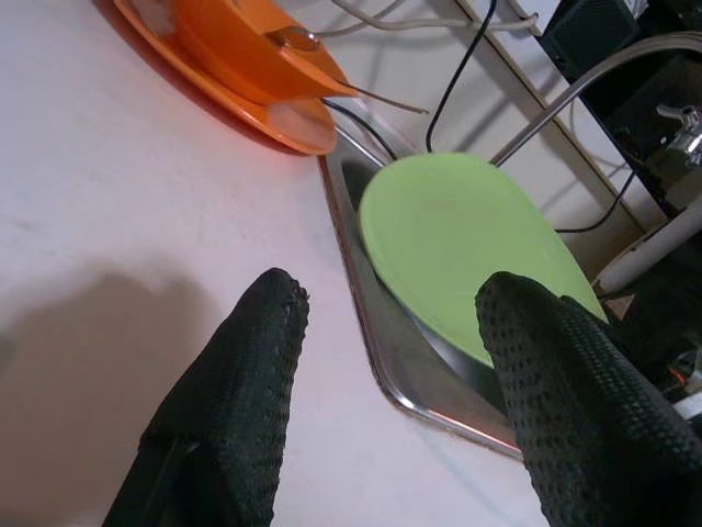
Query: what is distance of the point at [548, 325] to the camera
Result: ~0.075 metres
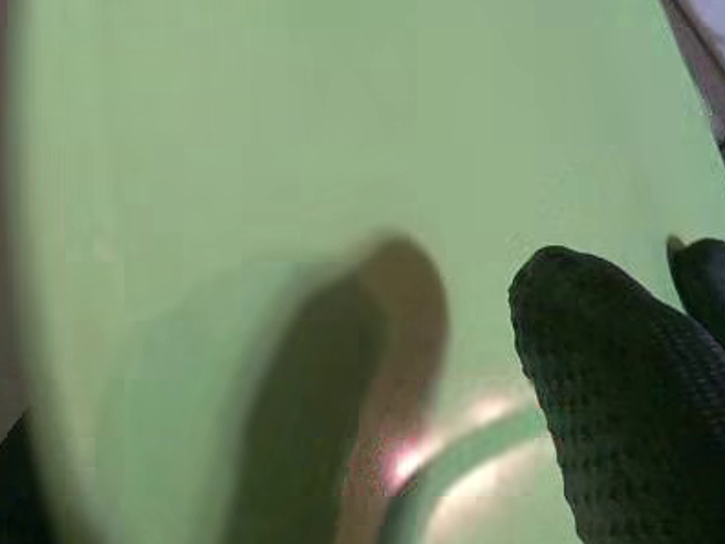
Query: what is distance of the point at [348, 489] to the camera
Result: ~0.088 metres
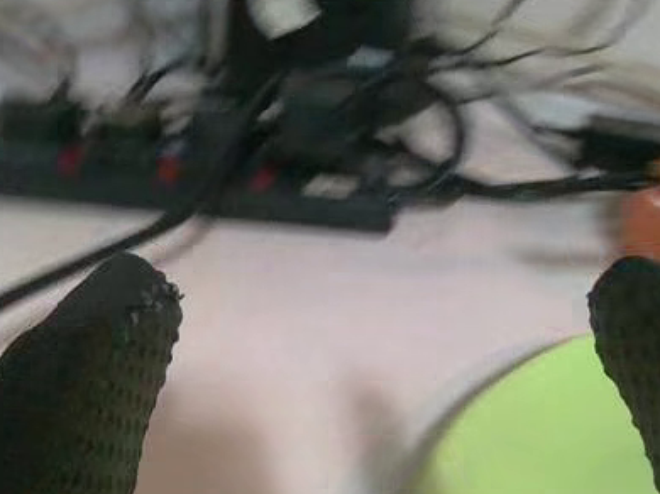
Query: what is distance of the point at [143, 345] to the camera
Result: ~0.088 metres
